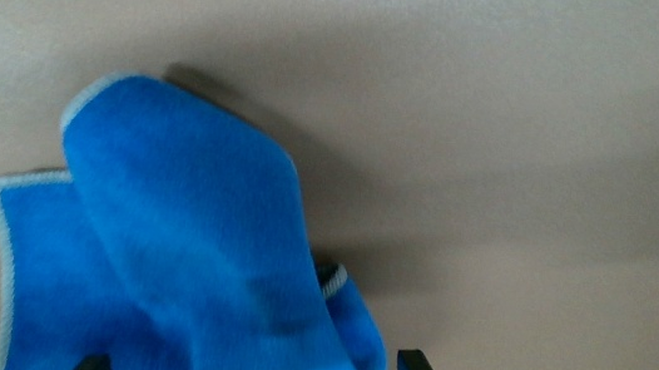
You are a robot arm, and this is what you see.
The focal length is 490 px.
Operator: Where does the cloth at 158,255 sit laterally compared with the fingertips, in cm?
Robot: 4.1 centimeters to the left
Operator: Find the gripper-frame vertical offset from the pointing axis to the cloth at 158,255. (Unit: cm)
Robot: 2.6 centimeters up
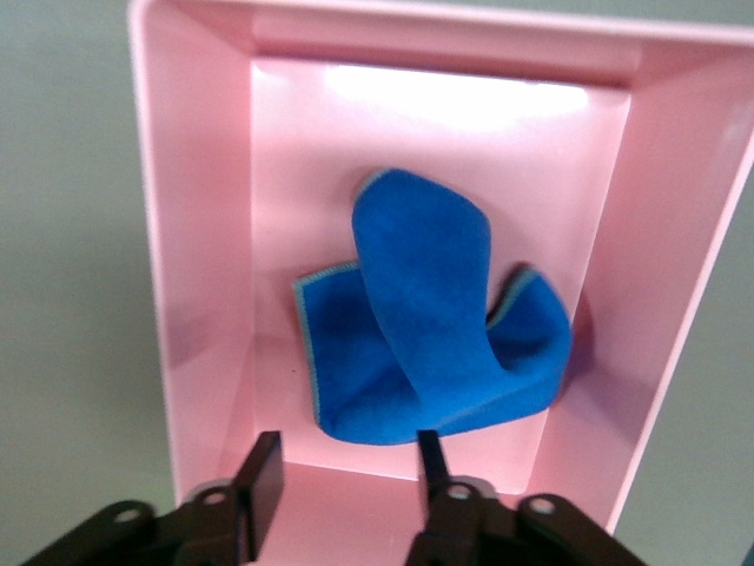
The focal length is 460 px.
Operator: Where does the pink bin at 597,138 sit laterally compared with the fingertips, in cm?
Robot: 13.8 centimeters to the right
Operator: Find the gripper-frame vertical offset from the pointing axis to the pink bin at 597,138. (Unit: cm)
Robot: 13.2 centimeters up
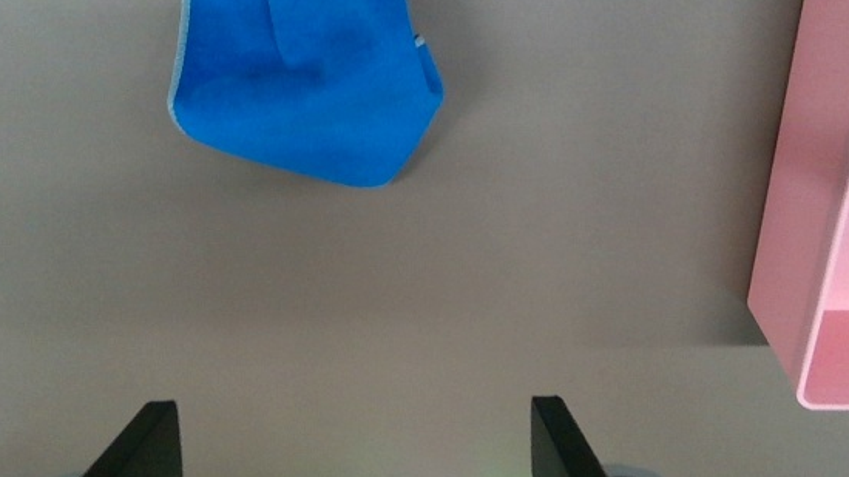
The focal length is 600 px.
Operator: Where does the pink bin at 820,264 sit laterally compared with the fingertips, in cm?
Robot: 27.8 centimeters to the right
